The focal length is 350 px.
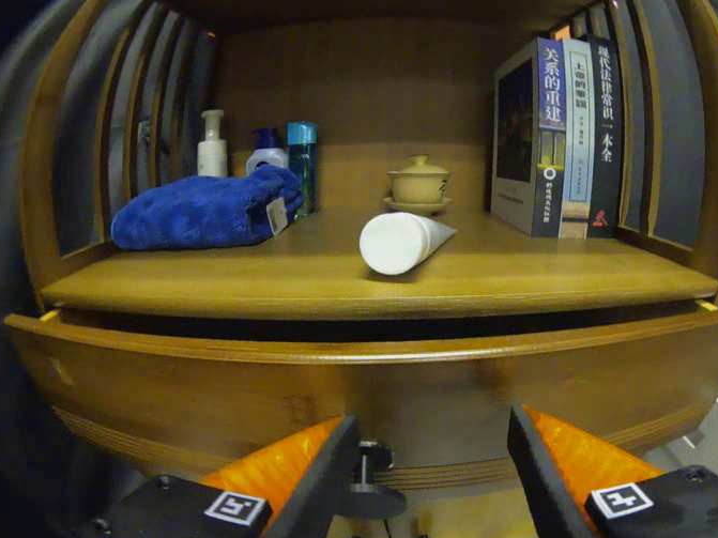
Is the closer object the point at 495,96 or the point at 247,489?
the point at 247,489

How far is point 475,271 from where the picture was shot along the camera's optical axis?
0.714 ft

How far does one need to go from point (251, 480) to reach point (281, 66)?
0.586 meters

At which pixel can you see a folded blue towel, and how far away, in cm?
(203, 210), 28.6 cm

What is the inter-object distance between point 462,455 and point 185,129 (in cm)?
52.5

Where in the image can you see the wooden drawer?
(378, 388)

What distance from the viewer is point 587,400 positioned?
12.4 cm

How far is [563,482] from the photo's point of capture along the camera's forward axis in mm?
69

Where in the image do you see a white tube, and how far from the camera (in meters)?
[401, 240], 0.202 meters

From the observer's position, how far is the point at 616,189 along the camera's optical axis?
11.45 inches

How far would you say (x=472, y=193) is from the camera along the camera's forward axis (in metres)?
0.514

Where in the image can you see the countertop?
(378, 292)

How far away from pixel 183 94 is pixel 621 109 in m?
0.546

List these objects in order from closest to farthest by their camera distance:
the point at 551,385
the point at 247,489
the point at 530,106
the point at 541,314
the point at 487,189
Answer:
1. the point at 247,489
2. the point at 551,385
3. the point at 541,314
4. the point at 530,106
5. the point at 487,189

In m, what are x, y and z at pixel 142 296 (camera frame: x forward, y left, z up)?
(0.199, 0.144, -0.019)

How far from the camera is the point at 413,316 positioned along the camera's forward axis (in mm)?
181

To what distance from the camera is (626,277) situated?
189mm

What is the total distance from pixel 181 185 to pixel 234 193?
0.115 metres

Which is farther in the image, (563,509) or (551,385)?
(551,385)

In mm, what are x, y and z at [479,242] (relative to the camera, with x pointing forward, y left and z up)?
(300, -107, 28)

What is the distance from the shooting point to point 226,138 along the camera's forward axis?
505 mm

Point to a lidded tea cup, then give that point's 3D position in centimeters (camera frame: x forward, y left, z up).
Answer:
(418, 182), at (42.1, -7.1, 12.5)
